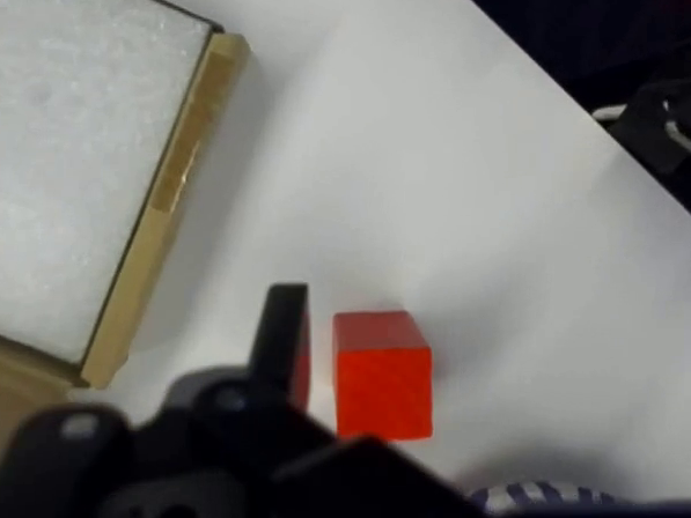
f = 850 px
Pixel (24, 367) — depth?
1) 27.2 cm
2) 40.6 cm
1
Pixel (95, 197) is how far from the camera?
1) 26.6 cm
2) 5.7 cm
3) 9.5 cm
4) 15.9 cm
1
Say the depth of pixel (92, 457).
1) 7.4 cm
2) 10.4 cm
2
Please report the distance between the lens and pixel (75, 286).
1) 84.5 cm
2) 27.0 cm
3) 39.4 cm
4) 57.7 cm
2
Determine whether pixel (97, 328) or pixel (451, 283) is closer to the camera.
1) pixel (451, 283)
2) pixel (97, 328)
2
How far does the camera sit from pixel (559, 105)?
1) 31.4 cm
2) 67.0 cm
1
